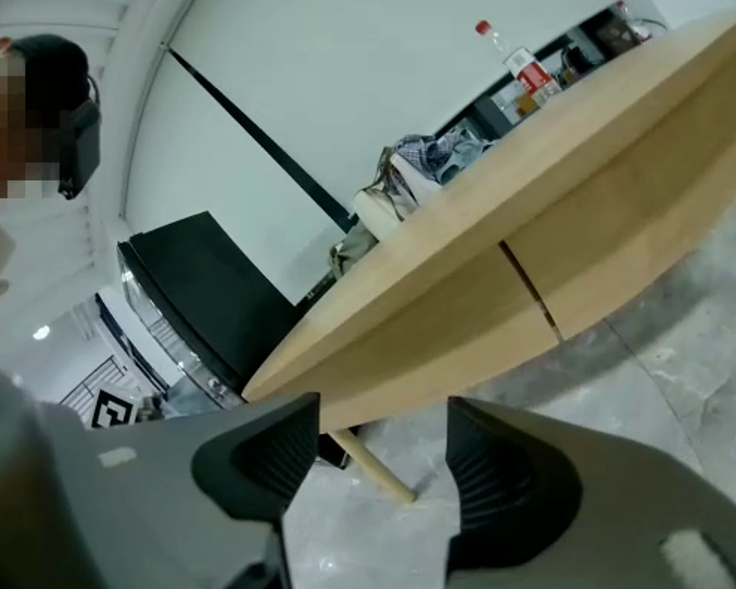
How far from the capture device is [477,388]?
1.785 feet

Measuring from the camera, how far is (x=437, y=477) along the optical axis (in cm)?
42.0

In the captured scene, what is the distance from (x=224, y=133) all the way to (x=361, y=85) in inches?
31.56

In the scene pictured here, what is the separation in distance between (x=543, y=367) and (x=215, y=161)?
5.694 ft

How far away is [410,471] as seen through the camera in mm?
485

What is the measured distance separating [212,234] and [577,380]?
118.2cm

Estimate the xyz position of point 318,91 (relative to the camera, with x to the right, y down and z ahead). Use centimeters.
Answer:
(-24.1, -91.2, 79.4)

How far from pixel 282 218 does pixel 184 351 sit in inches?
31.29

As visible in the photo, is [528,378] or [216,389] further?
[216,389]

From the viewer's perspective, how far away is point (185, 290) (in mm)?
612

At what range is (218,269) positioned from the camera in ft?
2.378

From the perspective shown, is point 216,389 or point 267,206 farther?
point 267,206

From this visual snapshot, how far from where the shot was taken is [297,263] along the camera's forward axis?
1.249 meters

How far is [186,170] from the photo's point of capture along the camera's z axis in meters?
1.148

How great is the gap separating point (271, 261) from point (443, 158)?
1.085 metres

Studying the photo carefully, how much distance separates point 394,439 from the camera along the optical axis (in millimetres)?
620

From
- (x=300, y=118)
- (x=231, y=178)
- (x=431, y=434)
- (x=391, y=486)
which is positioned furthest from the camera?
(x=231, y=178)

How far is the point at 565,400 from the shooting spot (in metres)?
0.333

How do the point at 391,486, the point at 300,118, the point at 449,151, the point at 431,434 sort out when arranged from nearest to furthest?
the point at 391,486
the point at 431,434
the point at 449,151
the point at 300,118

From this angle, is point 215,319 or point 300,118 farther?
point 300,118

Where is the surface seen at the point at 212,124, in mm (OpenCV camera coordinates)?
(-907, -951, 952)

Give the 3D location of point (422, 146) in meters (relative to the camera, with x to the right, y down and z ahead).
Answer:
(0.162, -0.450, 0.595)

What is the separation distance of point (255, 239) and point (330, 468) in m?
1.221
